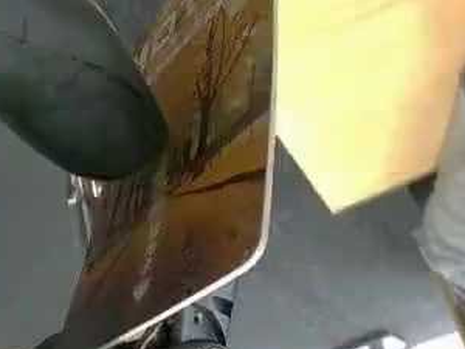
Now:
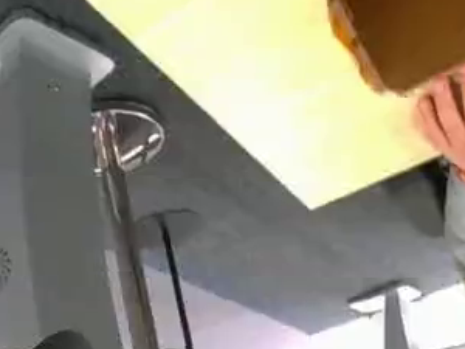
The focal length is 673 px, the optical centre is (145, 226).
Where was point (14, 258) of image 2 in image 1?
out of view
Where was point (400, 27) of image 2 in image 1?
out of view
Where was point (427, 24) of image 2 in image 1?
out of view
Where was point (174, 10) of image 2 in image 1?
out of view
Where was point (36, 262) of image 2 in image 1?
out of view
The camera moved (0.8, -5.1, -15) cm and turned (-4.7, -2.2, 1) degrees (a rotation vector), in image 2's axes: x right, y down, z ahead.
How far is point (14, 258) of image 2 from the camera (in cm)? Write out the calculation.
In image 1: out of view, so can't triangulate
Depth ≈ 120.9 cm
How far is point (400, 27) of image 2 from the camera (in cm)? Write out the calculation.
In image 1: out of view, so can't triangulate
Depth ≈ 29.6 cm
